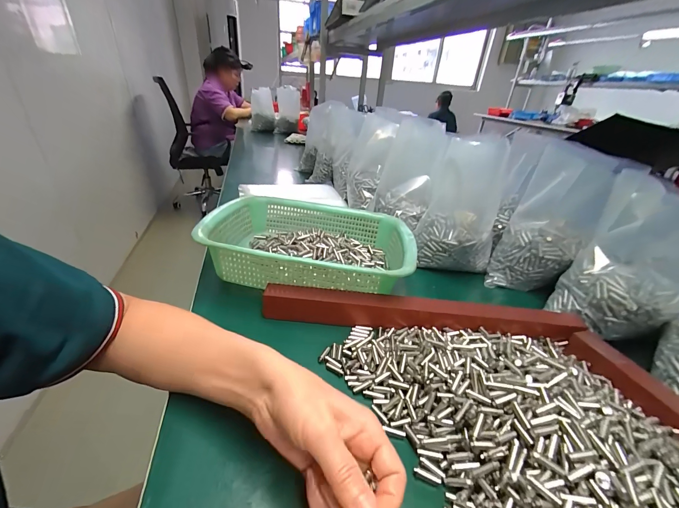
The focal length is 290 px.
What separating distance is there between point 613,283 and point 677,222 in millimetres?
106

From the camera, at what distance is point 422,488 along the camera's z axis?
23.0 centimetres

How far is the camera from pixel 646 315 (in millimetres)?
340

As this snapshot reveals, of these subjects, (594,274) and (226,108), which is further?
(226,108)

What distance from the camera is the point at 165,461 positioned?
22.6 centimetres

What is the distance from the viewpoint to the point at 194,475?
22.0 cm

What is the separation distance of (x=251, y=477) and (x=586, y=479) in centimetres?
23.3

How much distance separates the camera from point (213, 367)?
239 mm

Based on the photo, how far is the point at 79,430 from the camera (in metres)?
0.41

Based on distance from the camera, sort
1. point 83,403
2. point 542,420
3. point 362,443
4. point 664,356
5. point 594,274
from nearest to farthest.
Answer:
point 362,443
point 542,420
point 664,356
point 594,274
point 83,403

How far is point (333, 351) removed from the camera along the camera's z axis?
0.33 meters

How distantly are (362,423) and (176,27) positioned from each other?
2.92 meters

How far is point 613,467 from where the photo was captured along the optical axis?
7.98 inches

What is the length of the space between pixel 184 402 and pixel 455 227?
16.93 inches

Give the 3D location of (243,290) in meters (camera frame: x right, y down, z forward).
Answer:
(-0.145, 0.055, 0.444)

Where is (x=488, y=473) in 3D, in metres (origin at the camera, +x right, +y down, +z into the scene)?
(0.112, 0.166, 0.222)

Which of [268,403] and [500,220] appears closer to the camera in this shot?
[268,403]

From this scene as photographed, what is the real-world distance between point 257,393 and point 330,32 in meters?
1.52

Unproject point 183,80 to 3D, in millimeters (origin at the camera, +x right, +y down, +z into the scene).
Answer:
(-1163, -1294, 2193)

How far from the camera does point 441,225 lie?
49.2 centimetres

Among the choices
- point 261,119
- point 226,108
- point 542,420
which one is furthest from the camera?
point 226,108

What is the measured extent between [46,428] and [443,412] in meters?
0.52

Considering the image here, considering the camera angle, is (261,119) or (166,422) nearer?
(166,422)
